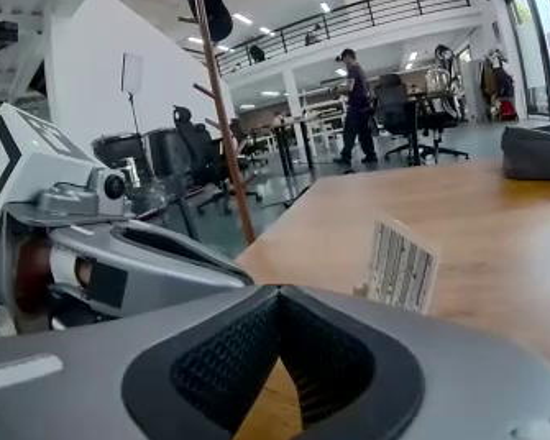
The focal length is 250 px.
Input: Camera distance of pixel column 263, row 199?
Output: 2.48m
Input: How far away does pixel column 435, row 127 sit from the point where this was shot?
Output: 2.09m
Input: Which lies at a shorter distance from the camera: pixel column 442, row 2 or pixel column 427, row 122?
Output: Pixel column 427, row 122
Input: What's the distance between pixel column 442, row 2 and pixel column 427, row 122?
Output: 4.79m
Input: how far between pixel column 435, row 127 and pixel column 263, row 199
Output: 1.90m
